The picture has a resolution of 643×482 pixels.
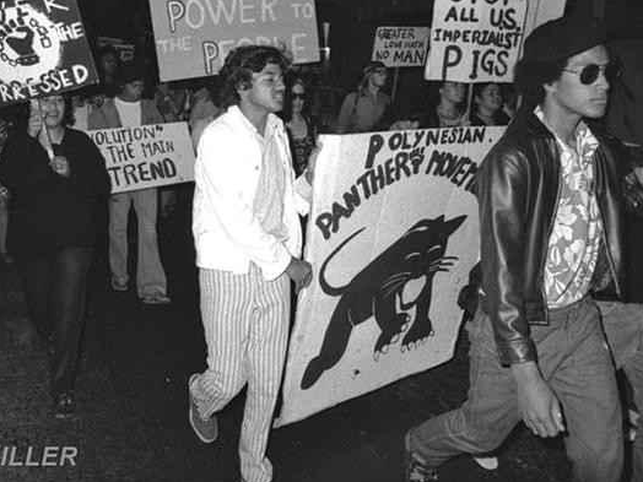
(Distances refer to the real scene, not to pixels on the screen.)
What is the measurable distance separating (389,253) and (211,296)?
1.00 m

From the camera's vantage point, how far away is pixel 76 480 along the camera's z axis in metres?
3.84

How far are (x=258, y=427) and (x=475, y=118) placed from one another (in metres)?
4.58

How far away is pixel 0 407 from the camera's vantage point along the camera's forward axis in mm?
4655

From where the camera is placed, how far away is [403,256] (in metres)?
4.13

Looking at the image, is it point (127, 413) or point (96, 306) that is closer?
point (127, 413)

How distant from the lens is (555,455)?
13.9 ft

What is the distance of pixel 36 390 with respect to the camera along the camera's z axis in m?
4.95

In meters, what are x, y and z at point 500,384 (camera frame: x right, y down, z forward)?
(0.68, 0.55, 3.08)

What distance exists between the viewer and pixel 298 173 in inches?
252

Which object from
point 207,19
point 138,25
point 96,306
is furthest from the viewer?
point 138,25

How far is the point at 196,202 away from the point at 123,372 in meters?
2.10

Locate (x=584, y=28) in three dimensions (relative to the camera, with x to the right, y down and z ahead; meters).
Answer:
(0.96, -0.78, 2.93)

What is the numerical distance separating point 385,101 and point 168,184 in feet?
10.6

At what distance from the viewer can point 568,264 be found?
9.61ft

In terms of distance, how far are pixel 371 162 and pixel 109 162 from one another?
358 centimetres

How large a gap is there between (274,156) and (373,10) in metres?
14.6

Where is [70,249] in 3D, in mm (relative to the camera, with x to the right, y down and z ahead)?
(-1405, 48, 4454)

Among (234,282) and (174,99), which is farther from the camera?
(174,99)

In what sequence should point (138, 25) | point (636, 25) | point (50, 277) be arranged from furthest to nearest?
point (138, 25) > point (636, 25) > point (50, 277)

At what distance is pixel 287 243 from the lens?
372cm

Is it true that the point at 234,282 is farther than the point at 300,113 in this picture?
No

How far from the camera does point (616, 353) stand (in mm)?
3120
